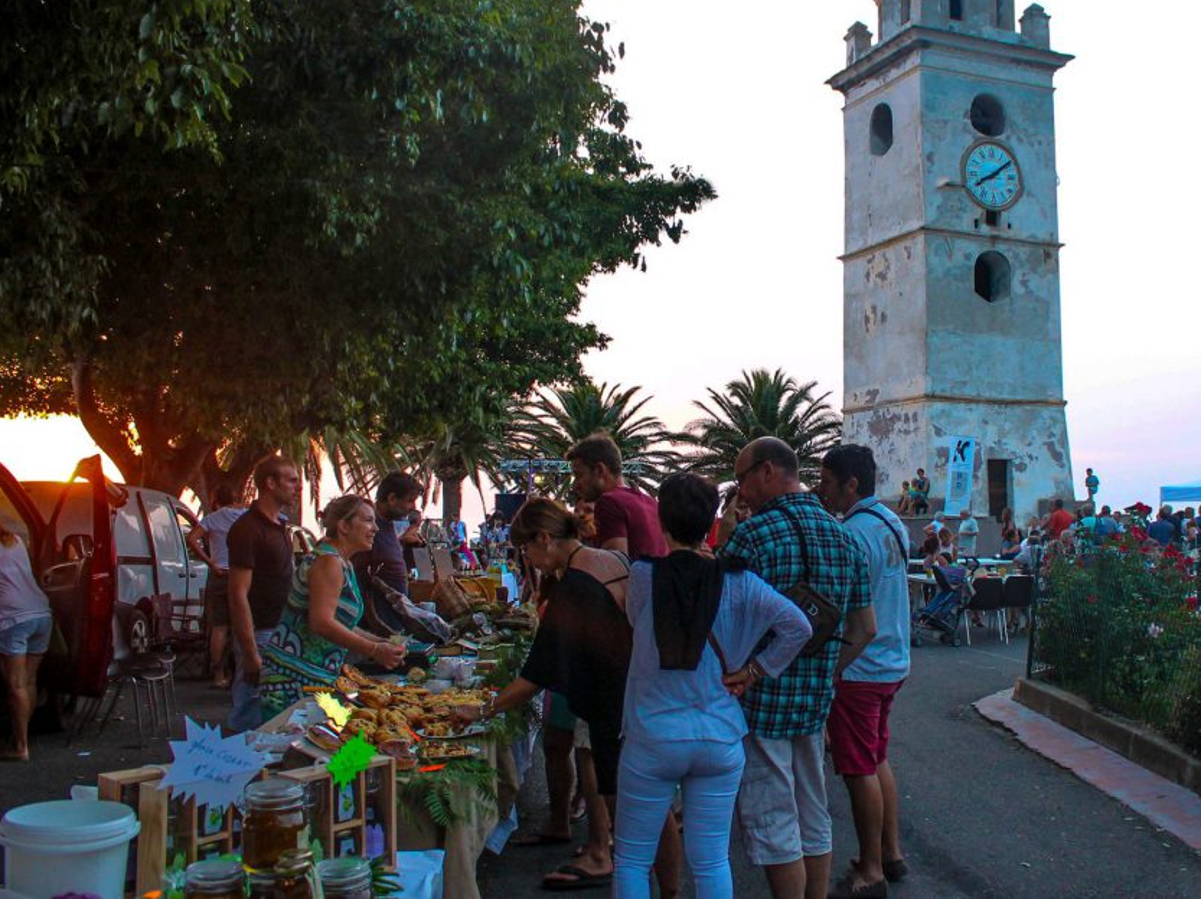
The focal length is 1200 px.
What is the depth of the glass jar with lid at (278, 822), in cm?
300.6
